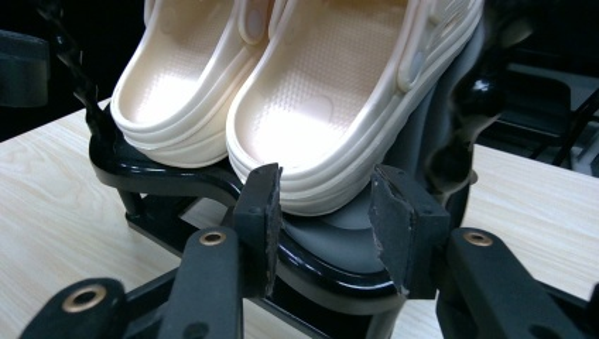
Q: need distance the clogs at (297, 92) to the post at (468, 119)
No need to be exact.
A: 11 cm
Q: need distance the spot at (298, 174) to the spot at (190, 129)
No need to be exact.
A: 7 cm
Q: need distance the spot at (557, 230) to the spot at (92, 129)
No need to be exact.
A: 45 cm
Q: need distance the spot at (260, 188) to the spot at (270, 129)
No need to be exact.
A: 10 cm
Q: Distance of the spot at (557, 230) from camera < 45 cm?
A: yes
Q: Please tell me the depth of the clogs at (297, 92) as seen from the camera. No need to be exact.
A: 19 cm
